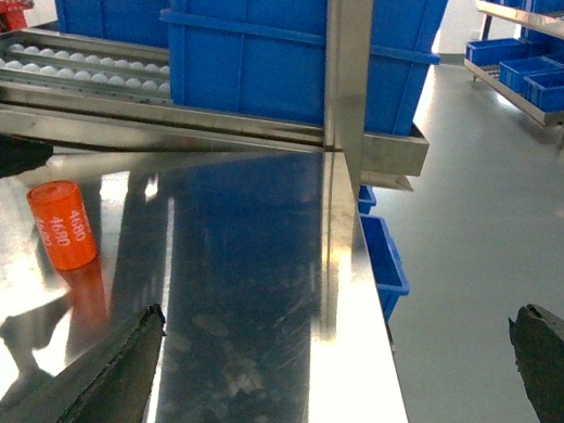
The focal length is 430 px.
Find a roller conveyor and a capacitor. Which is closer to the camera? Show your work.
Roller conveyor: at (73, 64), depth: about 102.7 cm
Capacitor: at (64, 225), depth: about 42.8 cm
Depths: 42.8 < 102.7
Closer: capacitor
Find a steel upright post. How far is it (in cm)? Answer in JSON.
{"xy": [350, 48], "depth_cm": 65.8}
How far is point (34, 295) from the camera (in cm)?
42.1
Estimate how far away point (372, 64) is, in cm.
75.2
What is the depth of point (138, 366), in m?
0.090
